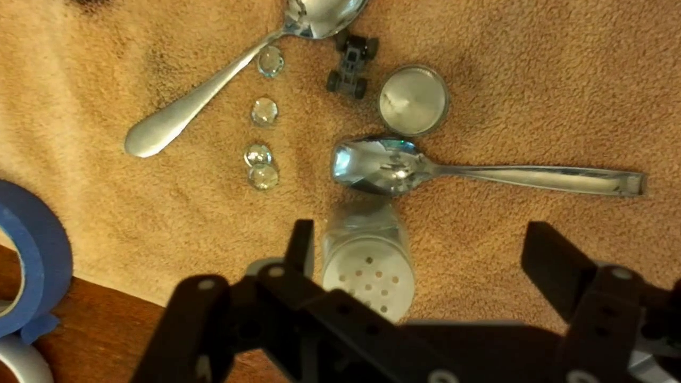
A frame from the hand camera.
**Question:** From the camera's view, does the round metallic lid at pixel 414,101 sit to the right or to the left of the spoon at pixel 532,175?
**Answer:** left

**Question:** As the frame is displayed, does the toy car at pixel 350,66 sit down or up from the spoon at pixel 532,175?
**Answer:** up

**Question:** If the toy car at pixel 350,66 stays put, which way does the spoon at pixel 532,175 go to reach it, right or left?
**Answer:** left

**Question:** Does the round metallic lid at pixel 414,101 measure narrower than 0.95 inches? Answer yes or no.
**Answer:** no

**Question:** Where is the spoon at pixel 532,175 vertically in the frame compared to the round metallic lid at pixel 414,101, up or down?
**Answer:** down

